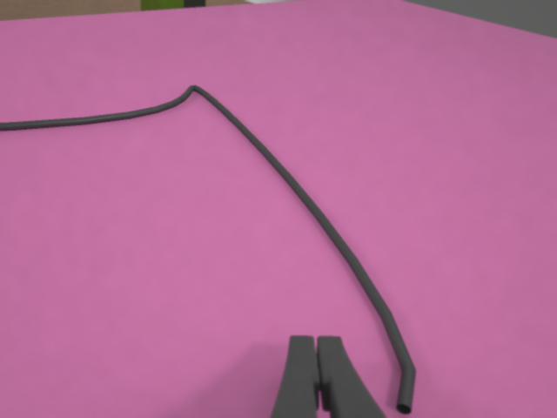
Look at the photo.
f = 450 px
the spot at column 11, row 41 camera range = 411 millimetres.
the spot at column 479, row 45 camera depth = 723 millimetres.
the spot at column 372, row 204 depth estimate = 262 millimetres.
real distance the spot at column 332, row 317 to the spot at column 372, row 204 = 97 millimetres.
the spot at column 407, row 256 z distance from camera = 225 millimetres.
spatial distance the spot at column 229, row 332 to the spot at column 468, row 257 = 134 millimetres.
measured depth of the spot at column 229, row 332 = 169 millimetres.
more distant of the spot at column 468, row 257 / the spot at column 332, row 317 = The spot at column 468, row 257.
